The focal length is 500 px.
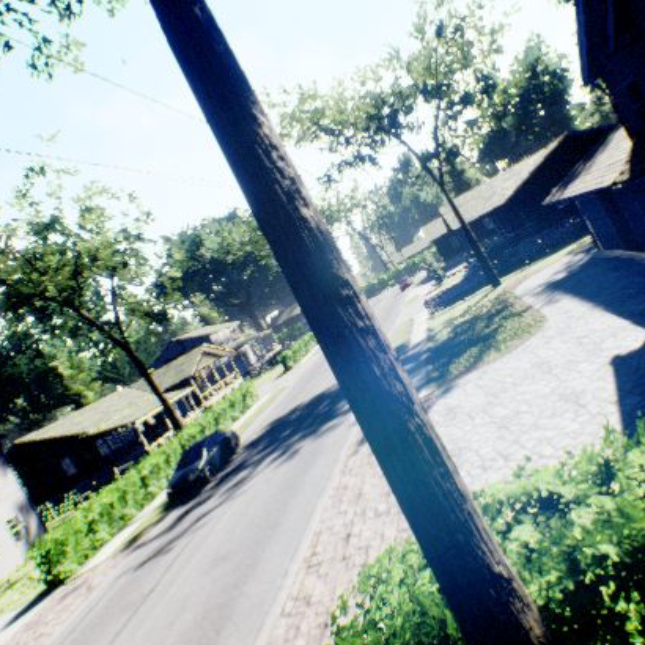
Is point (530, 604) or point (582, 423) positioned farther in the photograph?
point (582, 423)

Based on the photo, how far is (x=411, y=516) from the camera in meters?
3.87

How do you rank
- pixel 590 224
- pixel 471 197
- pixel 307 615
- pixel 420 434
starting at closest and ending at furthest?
pixel 420 434, pixel 307 615, pixel 590 224, pixel 471 197

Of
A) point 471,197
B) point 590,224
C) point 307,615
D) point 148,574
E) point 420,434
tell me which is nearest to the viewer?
point 420,434

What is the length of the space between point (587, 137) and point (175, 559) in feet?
119

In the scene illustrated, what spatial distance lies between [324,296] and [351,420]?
1705 centimetres

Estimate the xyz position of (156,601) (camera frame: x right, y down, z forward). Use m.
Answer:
(-4.15, 7.16, 14.57)

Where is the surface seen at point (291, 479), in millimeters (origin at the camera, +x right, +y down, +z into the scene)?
(-884, 5150, 17711)

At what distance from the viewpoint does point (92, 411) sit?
53.3 m

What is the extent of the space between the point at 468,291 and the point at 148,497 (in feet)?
77.7

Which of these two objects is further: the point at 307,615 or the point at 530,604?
the point at 307,615

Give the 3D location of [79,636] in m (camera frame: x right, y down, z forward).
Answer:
(-6.36, 8.35, 15.51)

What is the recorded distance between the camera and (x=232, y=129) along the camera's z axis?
12.7 feet

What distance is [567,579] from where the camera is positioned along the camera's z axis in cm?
397

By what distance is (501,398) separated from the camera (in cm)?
1357

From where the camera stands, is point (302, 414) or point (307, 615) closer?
point (307, 615)

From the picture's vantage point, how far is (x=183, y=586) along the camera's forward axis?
47.6ft

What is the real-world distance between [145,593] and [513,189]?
110 feet

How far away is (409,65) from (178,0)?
32433mm

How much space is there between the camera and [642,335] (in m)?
11.9

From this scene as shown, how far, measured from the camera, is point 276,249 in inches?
154

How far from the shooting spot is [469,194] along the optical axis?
4068cm

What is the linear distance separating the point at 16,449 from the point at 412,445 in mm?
52608
